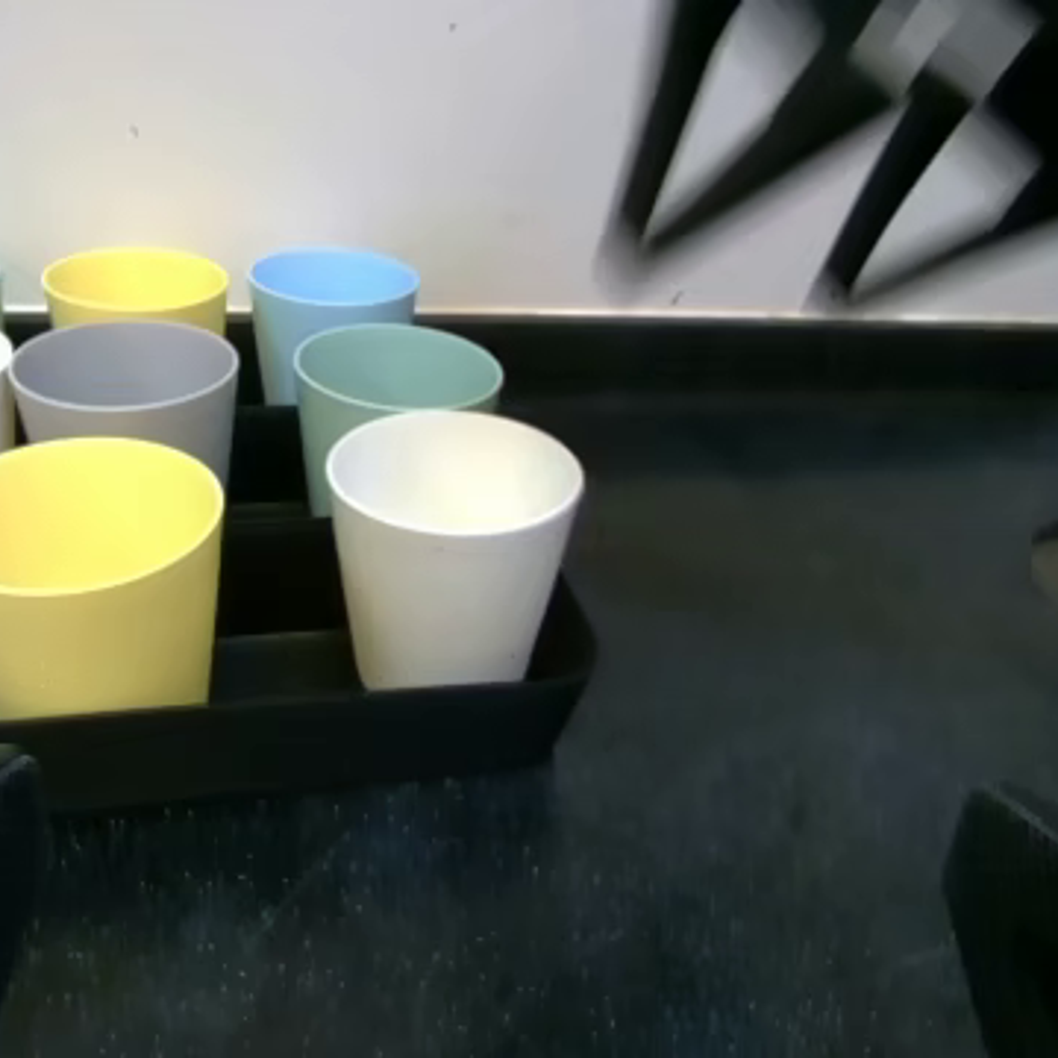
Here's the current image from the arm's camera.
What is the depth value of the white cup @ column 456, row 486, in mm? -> 316
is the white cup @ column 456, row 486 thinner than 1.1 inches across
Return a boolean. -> false
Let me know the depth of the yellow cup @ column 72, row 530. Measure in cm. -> 28.1
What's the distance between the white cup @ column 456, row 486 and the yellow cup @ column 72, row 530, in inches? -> 4.7
